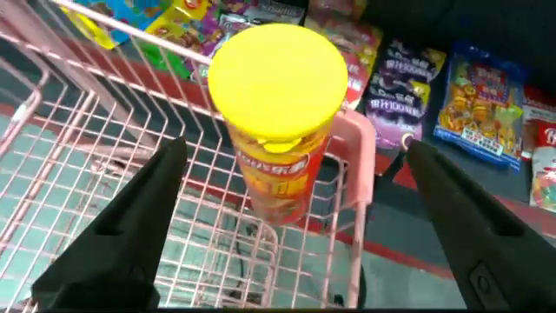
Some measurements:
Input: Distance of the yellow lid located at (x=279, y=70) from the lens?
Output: 14.0 centimeters
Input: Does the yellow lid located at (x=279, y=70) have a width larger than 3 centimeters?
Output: yes
